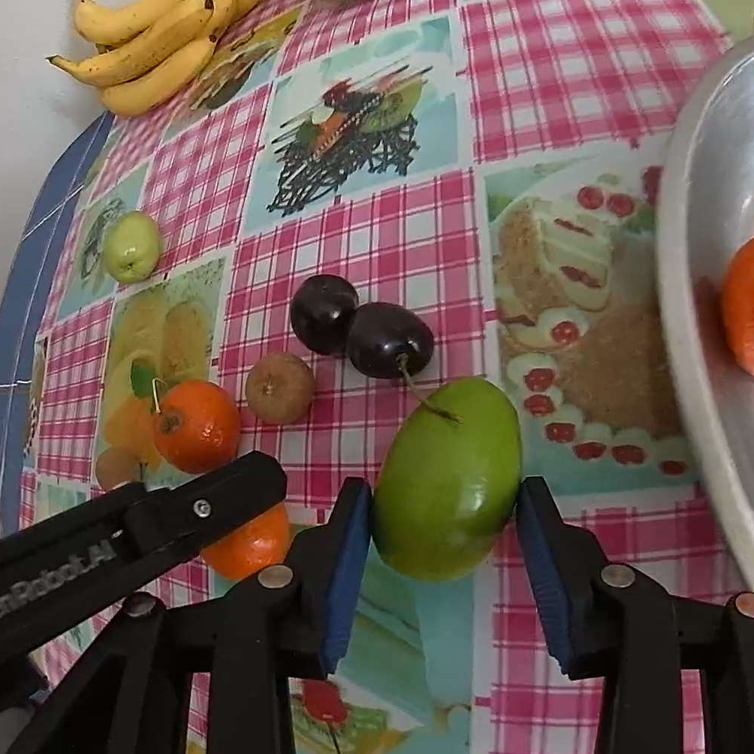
1. Starting at the green mango at [450, 478] in the picture, which horizontal direction leads toward the green apple at [133, 240], right or left?
left
2. Suppose the gripper picks items starting from the bottom of the frame and working up. Which of the green mango at [450, 478] or the green apple at [133, 240] does it pick first?
the green mango
3. In a mirror-image copy of this photo, is the green apple at [133, 240] to the left or right of the green mango at [450, 478]?
right
4. Scanning the photo from top to bottom, do you reach the green apple at [133, 240] before the green mango at [450, 478]?
yes
